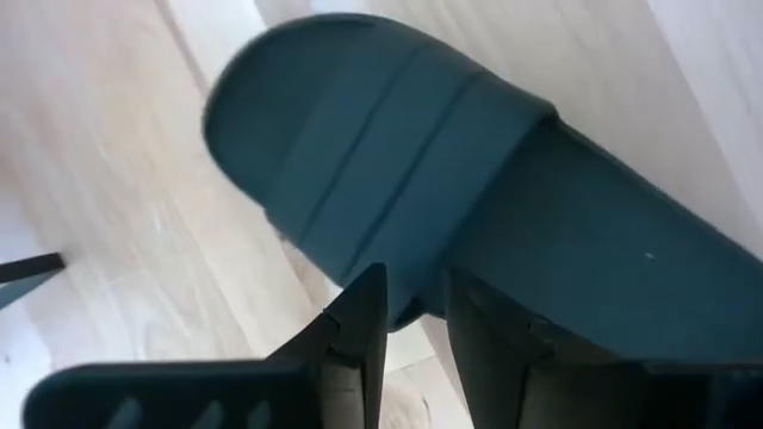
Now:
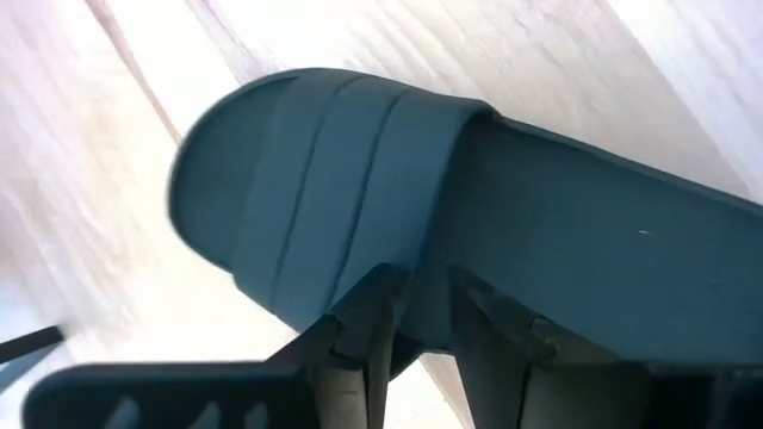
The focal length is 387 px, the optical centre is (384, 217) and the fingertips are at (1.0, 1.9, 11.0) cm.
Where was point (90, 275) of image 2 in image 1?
[96, 207]
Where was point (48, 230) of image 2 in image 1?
[55, 158]
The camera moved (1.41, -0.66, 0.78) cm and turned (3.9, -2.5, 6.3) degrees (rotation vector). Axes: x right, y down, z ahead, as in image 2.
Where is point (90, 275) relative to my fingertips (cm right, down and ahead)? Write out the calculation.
In image 1: (96, 207)
Lens distortion: small
Corrected for the turn = (96, 207) rotated by (-3.9, 2.5, -6.3) degrees = (123, 263)
Parallax in x = 123 − 90 = 33 px
Pixels from centre = 123 − 384 = -261 px
Depth = (focal length × move right − pixels from centre × move ahead) / parallax = (387 × 1.41 − (-261) × 0.78) / 33 = (545.67 − (-203.58)) / 33 = 749.25 / 33 = 22.7 cm
Right of the camera ≈ -17.5 cm
Down from the camera ≈ 3.5 cm
Offset = (right, down, depth) − fingertips = (-17.5, 3.5, 22.7) − (1.0, 1.9, 11.0) = (-18.5, 1.6, 11.7) cm
If I closed now, would that point be between the fingertips? no
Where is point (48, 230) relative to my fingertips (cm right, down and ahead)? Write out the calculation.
In image 1: (55, 158)
Lens distortion: small
Corrected for the turn = (55, 158) rotated by (-3.9, 2.5, -6.3) degrees = (82, 220)
Parallax in x = 82 − 48 = 34 px
Pixels from centre = 82 − 384 = -302 px
Depth = (focal length × move right − pixels from centre × move ahead) / parallax = (387 × 1.41 − (-302) × 0.78) / 34 = (545.67 − (-235.56)) / 34 = 781.23 / 34 = 23.0 cm
Right of the camera ≈ -20.3 cm
Down from the camera ≈ 0.8 cm
Offset = (right, down, depth) − fingertips = (-20.3, 0.8, 23.0) − (1.0, 1.9, 11.0) = (-21.3, -1.1, 12.0) cm
If I closed now, would that point be between the fingertips? no
